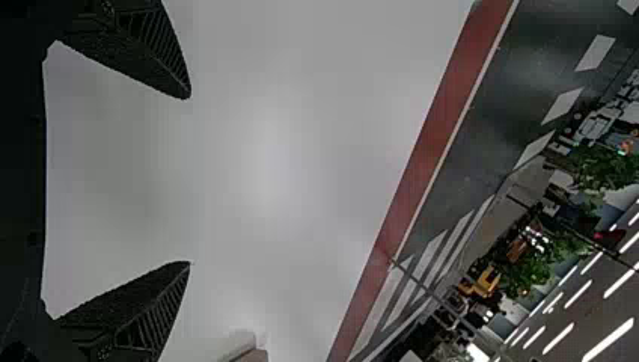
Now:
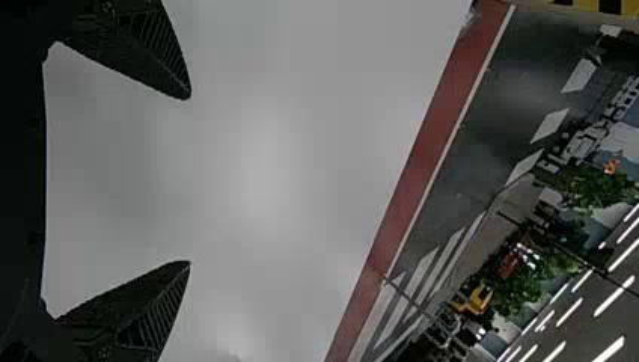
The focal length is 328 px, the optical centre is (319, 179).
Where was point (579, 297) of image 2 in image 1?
[588, 279]
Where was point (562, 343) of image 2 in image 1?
[570, 324]
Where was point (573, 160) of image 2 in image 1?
[585, 141]
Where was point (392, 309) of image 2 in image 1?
[400, 292]
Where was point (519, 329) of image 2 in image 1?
[526, 311]
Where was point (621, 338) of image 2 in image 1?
[630, 320]
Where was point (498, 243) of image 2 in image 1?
[506, 226]
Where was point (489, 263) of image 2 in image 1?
[497, 246]
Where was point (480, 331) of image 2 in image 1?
[487, 313]
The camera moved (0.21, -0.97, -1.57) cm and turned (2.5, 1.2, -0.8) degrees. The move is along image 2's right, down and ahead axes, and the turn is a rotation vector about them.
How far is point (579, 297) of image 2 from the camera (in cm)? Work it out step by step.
In image 1: (588, 279)
Lens distortion: small
Without the rotation = (588, 279) rotated by (-2.5, -1.2, 0.8) degrees = (579, 297)
Shift in x = 579 - 579 = 0 px, too small to triangulate
Depth ~ 712.4 cm
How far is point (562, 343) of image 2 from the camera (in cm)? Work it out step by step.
In image 1: (570, 324)
Lens distortion: small
Without the rotation = (570, 324) rotated by (-2.5, -1.2, 0.8) degrees = (562, 342)
Shift in y = 342 - 343 = -1 px, too small to triangulate
Depth ~ 673.0 cm
